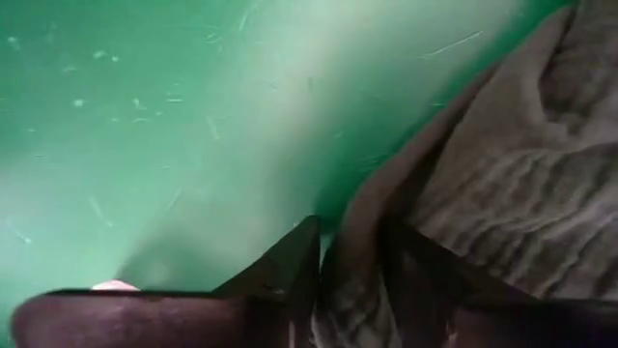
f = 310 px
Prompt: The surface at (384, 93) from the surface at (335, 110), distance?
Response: 16 mm.

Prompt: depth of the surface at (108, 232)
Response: 119 mm.

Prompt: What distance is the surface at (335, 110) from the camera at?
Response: 99 mm.

